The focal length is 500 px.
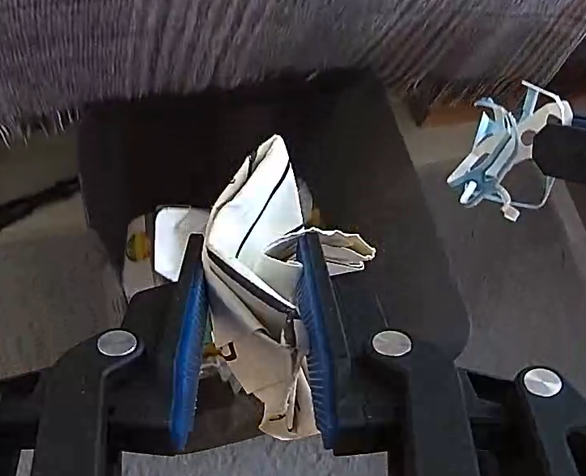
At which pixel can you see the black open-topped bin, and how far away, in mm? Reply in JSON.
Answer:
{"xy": [385, 186], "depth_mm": 289}

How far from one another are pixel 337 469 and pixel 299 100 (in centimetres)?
35.5

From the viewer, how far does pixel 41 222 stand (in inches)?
16.55

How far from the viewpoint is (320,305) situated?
0.093 m

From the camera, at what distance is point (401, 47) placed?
262mm

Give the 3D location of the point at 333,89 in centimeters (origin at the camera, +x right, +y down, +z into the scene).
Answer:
(2.5, -9.0, 29.4)

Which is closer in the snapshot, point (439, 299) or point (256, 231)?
point (256, 231)

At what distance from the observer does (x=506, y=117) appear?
0.162 meters

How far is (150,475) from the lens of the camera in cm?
41.0

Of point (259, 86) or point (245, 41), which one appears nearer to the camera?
point (245, 41)

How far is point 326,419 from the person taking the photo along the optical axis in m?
0.073

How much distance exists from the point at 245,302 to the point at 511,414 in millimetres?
60

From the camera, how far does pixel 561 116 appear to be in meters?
0.157

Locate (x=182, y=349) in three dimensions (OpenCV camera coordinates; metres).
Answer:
(-0.018, 0.019, 0.083)

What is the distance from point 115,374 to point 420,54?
25.4cm

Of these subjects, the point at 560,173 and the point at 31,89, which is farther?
the point at 31,89

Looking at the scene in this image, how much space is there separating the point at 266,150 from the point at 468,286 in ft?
1.557

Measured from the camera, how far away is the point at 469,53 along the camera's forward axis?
27.2 centimetres
